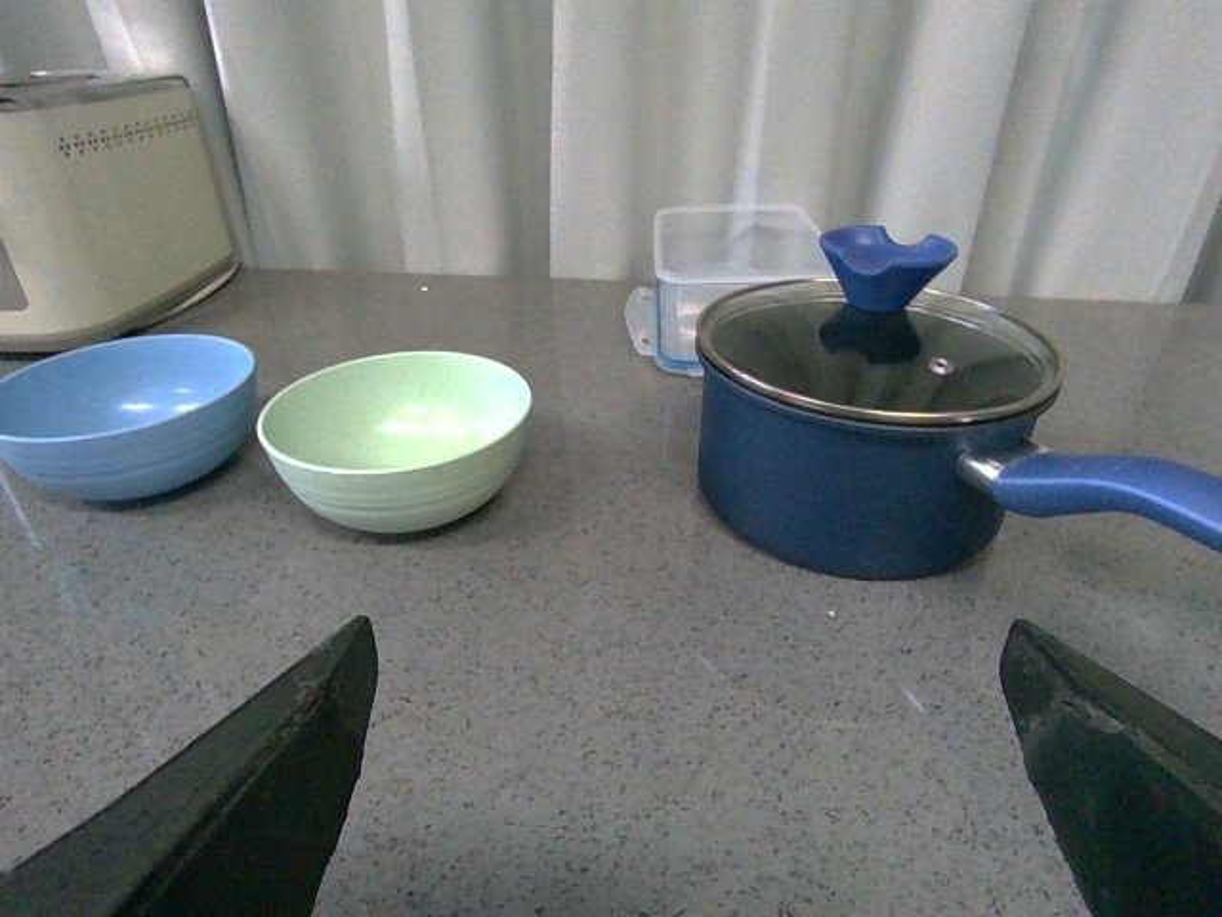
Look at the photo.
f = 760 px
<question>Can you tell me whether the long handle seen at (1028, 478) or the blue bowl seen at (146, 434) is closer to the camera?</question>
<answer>the long handle</answer>
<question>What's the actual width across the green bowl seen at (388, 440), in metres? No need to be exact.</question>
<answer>0.12 metres</answer>
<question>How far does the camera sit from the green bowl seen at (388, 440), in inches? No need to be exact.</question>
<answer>17 inches</answer>
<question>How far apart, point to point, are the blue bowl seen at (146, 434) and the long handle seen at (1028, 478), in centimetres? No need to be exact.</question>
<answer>38 centimetres</answer>
